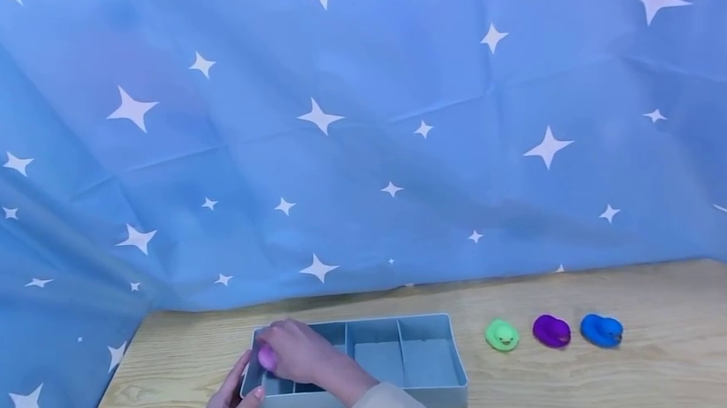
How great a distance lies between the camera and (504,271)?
26.31 inches

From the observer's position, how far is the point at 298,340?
1.563 feet

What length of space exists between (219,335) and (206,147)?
36.4 centimetres

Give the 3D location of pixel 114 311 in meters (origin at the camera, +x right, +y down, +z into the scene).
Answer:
(-0.423, 0.203, 0.615)

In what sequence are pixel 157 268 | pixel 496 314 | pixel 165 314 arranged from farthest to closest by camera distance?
1. pixel 165 314
2. pixel 496 314
3. pixel 157 268

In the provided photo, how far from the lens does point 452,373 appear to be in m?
0.525

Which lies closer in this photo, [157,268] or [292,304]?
[157,268]

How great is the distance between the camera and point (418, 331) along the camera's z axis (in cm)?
58.1

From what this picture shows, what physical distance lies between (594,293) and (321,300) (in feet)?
1.454

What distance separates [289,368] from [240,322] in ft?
0.804

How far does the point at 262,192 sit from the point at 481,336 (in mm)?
404

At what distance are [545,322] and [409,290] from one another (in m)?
0.213

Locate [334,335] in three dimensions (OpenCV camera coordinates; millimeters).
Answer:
(-43, 213, 557)

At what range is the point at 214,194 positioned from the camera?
55.3 centimetres

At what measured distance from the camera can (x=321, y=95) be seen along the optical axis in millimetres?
464

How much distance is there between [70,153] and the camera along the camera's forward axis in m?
0.466

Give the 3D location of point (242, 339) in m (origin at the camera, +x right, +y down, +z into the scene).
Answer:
(-0.205, 0.255, 0.631)

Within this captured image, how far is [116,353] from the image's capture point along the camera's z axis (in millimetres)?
618

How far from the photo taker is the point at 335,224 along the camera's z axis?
23.69 inches

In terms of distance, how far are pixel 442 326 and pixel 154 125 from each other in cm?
51.3

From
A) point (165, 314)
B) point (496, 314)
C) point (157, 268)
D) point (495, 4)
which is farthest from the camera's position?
point (165, 314)

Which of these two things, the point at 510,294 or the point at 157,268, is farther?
the point at 510,294

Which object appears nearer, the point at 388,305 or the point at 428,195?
the point at 428,195
